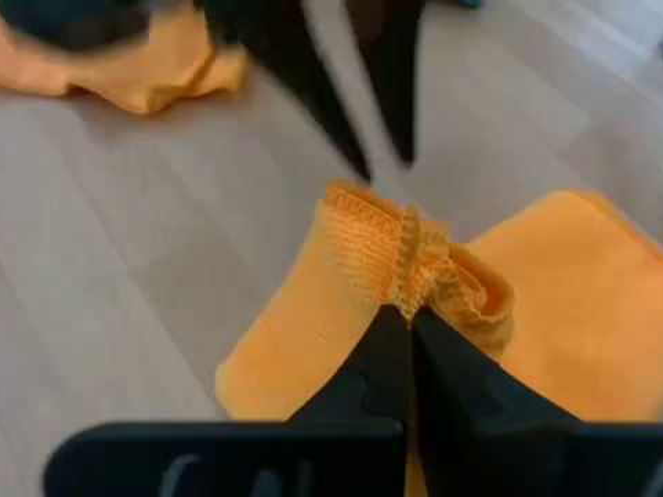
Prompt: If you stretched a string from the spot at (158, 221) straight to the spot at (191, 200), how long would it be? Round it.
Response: 2 cm

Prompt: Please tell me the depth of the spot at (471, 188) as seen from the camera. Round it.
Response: 26 cm

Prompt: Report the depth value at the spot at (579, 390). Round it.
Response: 18 cm

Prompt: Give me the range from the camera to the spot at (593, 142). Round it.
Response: 27 cm

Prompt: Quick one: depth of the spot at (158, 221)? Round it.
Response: 25 cm

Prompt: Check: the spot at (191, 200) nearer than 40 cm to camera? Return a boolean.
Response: true

